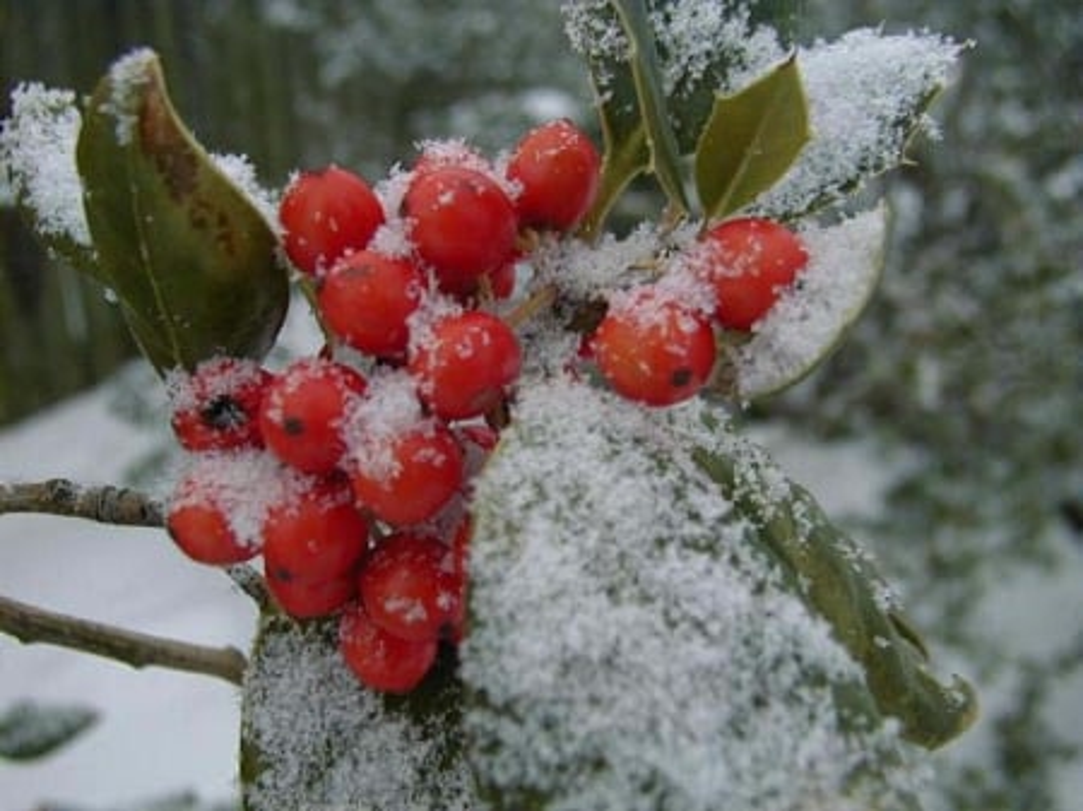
dist the green leaf at (843, 595) to the red berry at (655, 350)?
(A) 2.0 inches
(B) 0.5 inches
(C) 1.0 inches
Answer: (C)
depth from camera for the red berry at (655, 350)
(A) 5.7 inches
(B) 2.4 inches
(C) 1.5 inches
(D) 3.7 inches
Answer: (A)
The cluster of red berries at (422, 386) length?
(A) 1.9 inches
(B) 1.3 inches
Answer: (A)
i need the depth for the cluster of red berries at (422, 386)
(A) 5.8 inches
(B) 2.9 inches
Answer: (A)
